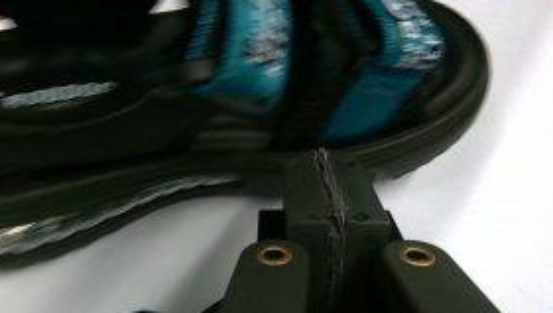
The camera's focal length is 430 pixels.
depth reading for the point at [113, 310]: 12.7 centimetres.
the point at [410, 10] camera depth: 12.4 centimetres.
the point at [483, 189] camera distance: 16.2 centimetres.
the point at [18, 231] depth from viewpoint: 11.6 centimetres.
